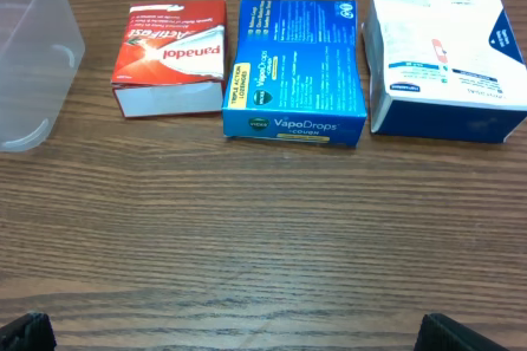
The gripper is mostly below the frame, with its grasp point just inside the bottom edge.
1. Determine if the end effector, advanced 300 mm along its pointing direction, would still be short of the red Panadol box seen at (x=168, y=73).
No
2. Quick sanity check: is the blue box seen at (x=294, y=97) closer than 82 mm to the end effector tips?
No
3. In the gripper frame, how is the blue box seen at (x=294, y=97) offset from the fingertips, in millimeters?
Right 36 mm / up 31 mm / forward 152 mm
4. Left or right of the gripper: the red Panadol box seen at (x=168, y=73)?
Left
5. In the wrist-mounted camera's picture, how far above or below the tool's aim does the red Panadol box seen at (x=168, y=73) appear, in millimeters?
Up 41 mm
